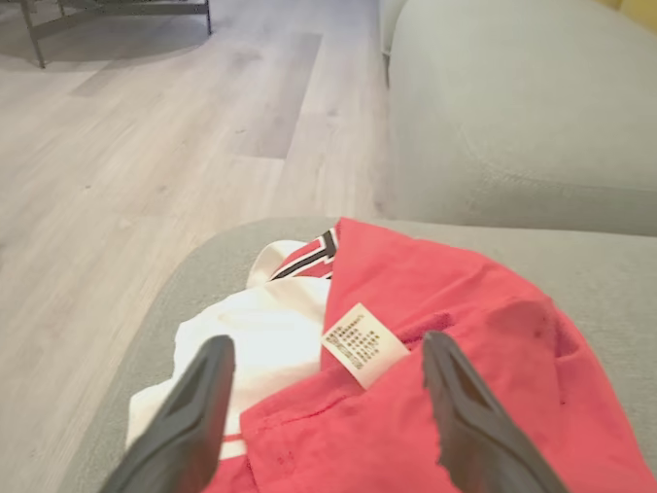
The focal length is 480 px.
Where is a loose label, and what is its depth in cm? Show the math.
Pixel: (362, 345)
Opposite edges: (339, 319), (386, 369)
Apparent span = sqrt((386 - 339)^2 + (369 - 319)^2) = 69 px
Physical span ≈ 3.0 cm
Distance from the camera = focal length * physical span / apparent span = 480 * 3.0 / 69 = 20.9 cm
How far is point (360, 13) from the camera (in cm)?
218.9
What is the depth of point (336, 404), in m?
0.201
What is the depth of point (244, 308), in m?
0.261
